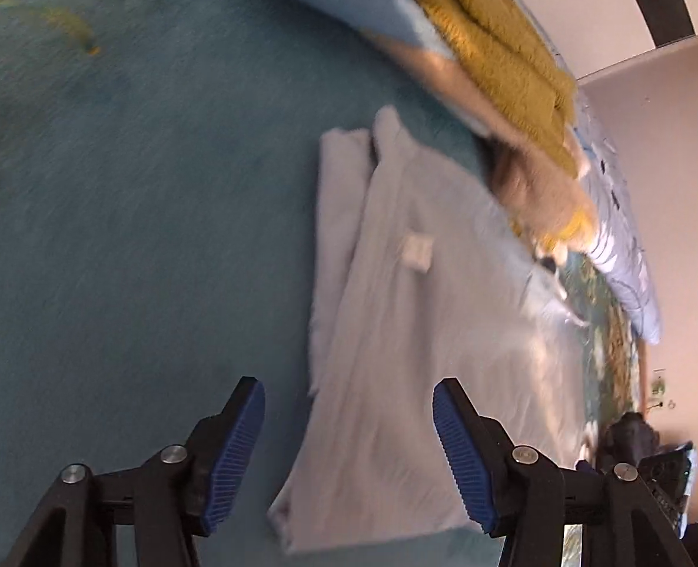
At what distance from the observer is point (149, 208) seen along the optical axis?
0.411 ft

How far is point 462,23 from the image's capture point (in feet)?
0.760

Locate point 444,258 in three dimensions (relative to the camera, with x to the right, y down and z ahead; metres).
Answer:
(0.058, -0.015, 0.214)

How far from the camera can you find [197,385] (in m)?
0.124

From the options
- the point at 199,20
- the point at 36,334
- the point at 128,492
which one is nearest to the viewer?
the point at 128,492

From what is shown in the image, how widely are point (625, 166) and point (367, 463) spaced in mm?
3032

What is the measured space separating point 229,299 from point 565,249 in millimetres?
421

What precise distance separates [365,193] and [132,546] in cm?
19.6

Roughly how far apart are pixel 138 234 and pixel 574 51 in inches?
79.22

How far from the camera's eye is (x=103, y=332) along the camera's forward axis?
0.105 meters

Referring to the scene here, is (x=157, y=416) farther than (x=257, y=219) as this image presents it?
No

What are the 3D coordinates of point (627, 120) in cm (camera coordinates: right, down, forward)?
(231.0, -135.5, 211.1)

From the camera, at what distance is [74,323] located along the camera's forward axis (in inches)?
3.87

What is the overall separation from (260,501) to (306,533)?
26 mm

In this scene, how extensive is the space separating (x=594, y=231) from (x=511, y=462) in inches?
14.14

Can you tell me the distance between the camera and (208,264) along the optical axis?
13.8 cm

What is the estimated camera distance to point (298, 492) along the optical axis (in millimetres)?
134

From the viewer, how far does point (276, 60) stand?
0.600ft

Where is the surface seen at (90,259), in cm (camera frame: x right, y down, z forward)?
(-9.4, -0.9, 10.6)

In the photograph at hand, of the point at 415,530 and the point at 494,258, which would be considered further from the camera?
the point at 494,258

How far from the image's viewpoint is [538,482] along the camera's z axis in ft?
0.203

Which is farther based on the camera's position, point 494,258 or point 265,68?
point 494,258

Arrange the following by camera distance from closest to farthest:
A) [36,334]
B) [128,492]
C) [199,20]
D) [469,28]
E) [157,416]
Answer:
[128,492] → [36,334] → [157,416] → [199,20] → [469,28]
